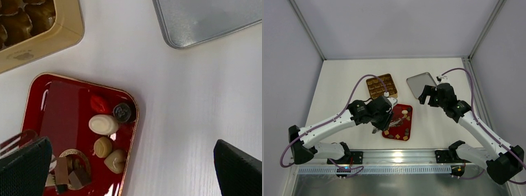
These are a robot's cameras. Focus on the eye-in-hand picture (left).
Query: Estimate the chocolate @ (102, 124)'s real width, not how big it looks in the image. [mm]
Result: 25 millimeters
Query: Range to the chocolate @ (102, 124), in mm?
Result: 334 millimeters
Query: What does the chocolate @ (102, 124) measure lengthwise, in mm?
Result: 40 millimeters
